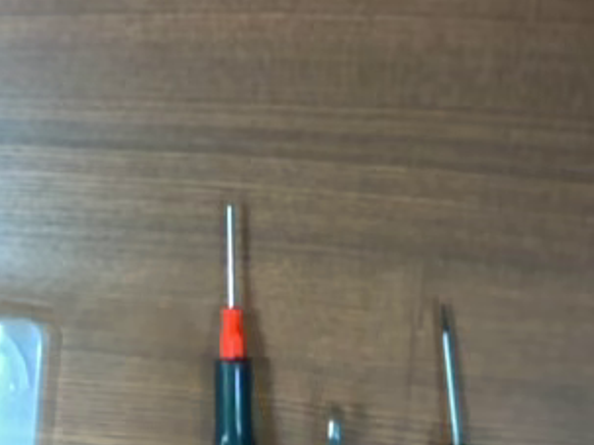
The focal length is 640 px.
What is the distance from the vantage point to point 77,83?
1.029 feet

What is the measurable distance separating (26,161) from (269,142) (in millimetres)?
122

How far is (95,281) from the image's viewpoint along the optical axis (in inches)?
12.00

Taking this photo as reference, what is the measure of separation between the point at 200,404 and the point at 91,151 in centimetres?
13.5

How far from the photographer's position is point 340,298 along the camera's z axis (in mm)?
300

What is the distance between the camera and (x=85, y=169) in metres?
0.310

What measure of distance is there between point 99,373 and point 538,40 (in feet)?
0.852

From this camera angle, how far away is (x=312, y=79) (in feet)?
1.015

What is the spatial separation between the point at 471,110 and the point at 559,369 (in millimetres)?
125

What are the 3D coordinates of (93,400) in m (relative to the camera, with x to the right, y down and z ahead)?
(-0.100, 0.087, 0.300)

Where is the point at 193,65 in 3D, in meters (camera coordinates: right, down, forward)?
(-0.051, -0.076, 0.312)

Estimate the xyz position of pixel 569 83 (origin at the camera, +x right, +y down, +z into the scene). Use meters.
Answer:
(0.123, -0.063, 0.305)

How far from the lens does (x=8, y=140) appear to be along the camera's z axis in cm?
31.3

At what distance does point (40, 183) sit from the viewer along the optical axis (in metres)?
0.310

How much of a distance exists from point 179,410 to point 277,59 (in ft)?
0.574

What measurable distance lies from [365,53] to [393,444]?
0.183 meters

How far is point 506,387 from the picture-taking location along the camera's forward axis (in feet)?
0.963

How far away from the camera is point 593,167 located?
0.301 metres
